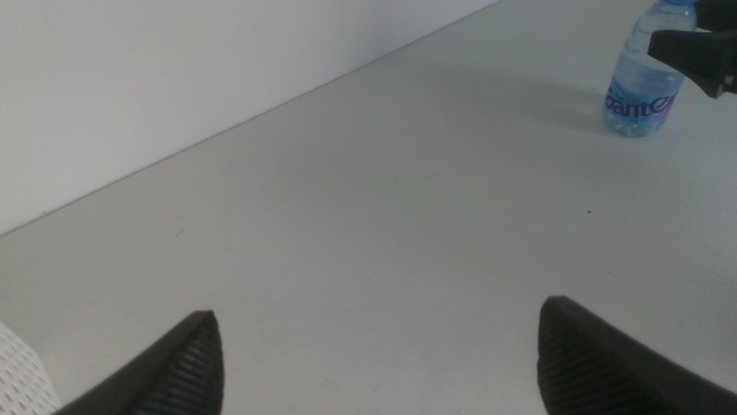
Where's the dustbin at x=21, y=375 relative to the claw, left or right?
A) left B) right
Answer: A
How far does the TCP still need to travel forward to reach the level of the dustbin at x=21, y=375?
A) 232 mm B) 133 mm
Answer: A
